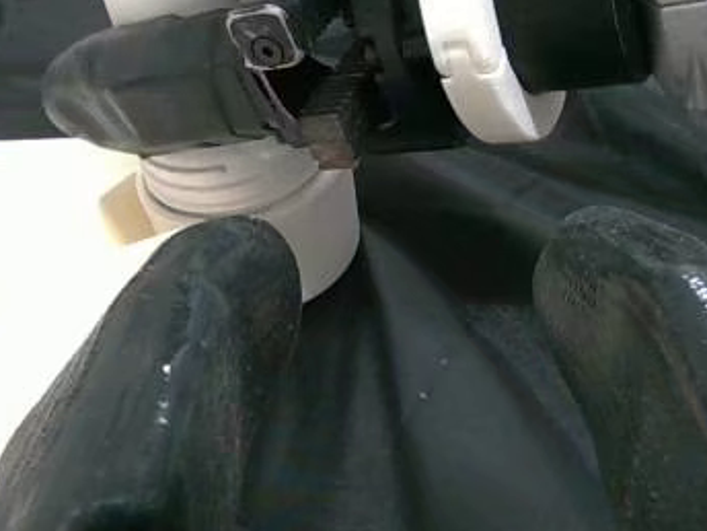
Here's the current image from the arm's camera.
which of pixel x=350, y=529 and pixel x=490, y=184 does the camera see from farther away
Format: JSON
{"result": "pixel x=490, y=184"}
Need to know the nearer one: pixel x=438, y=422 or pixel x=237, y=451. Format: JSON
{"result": "pixel x=237, y=451"}
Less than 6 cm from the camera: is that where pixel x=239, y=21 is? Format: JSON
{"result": false}
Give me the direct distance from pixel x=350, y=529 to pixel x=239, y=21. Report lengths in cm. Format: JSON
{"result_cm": 10}
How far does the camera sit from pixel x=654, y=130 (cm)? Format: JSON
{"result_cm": 23}
